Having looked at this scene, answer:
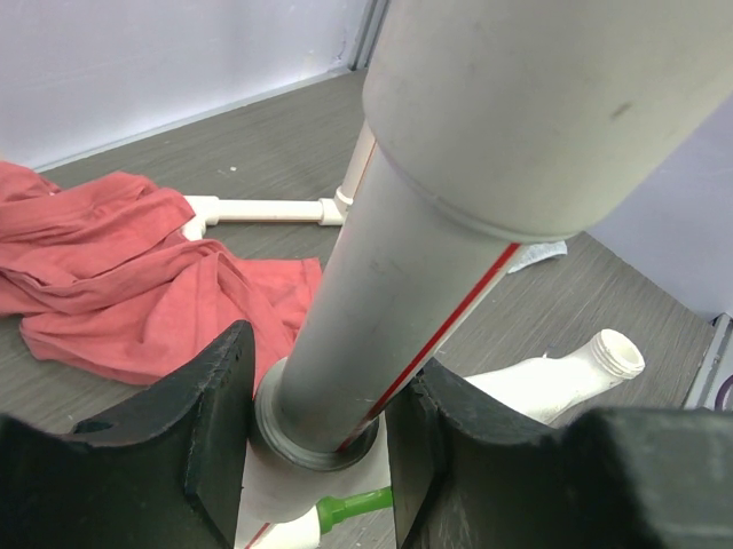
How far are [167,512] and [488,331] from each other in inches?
22.38

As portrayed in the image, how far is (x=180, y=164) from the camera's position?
0.618 m

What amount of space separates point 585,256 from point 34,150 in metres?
0.746

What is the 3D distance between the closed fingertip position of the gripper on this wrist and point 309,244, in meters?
0.456

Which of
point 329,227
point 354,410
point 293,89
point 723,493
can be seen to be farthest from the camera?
point 293,89

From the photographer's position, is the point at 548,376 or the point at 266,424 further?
the point at 548,376

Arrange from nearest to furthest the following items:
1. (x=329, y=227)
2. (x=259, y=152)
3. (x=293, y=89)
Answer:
(x=329, y=227)
(x=259, y=152)
(x=293, y=89)

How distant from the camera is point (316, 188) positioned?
668mm

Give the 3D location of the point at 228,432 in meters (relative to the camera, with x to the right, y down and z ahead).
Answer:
(-0.028, 0.032, 0.097)

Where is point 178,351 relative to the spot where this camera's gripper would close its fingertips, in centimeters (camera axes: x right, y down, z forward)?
(-14.5, 4.7, 26.0)

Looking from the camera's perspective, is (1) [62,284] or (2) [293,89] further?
(2) [293,89]

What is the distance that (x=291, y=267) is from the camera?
56.0 cm

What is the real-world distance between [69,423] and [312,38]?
2.168ft

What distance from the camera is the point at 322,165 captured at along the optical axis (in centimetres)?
70.2

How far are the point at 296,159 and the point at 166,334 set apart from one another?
359 mm

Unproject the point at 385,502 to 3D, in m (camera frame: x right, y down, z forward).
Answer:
(0.011, 0.135, 0.292)

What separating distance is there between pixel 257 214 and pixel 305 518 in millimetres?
391

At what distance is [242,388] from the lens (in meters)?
0.113

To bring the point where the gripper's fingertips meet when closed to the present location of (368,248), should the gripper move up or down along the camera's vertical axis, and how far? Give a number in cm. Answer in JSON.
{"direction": "up", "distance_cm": 2.3}

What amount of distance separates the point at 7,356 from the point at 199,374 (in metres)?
0.420

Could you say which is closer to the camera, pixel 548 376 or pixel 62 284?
pixel 548 376

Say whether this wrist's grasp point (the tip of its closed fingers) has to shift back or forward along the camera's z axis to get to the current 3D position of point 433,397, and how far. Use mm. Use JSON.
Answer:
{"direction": "back", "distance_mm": 58}

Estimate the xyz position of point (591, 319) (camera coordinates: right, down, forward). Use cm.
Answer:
(29.2, 5.9, 67.1)

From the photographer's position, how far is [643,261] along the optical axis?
788 millimetres

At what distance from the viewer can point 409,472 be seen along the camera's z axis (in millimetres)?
90

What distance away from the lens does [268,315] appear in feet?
1.592

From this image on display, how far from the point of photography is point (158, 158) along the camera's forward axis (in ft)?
2.008
